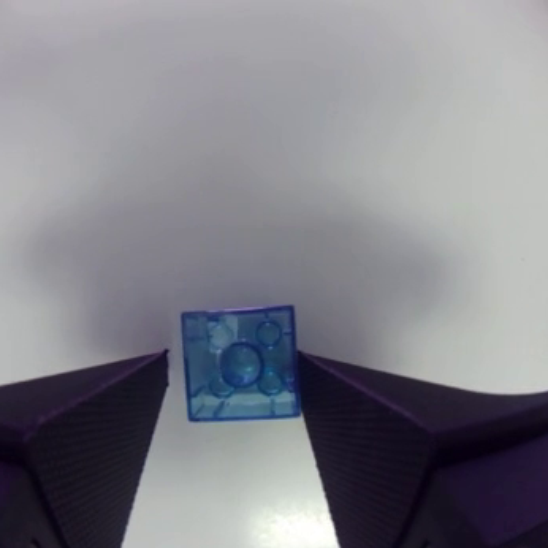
How wide do my fingers need to spread to hold the translucent blue duplo brick (cm)? Leave out the unit. Answer: 3.3
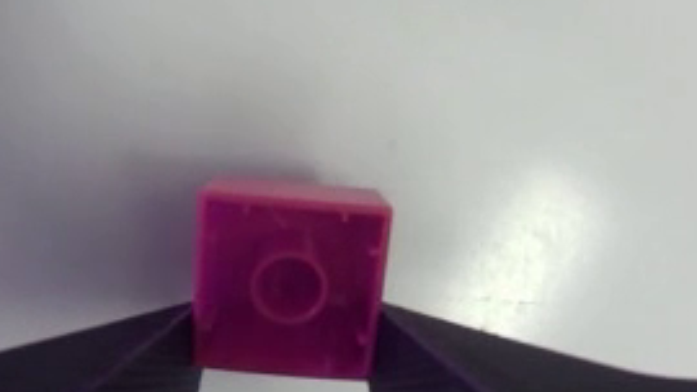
How wide do my fingers need to spread to hold the magenta brick (cm)? Leave out the unit. Answer: 3.0
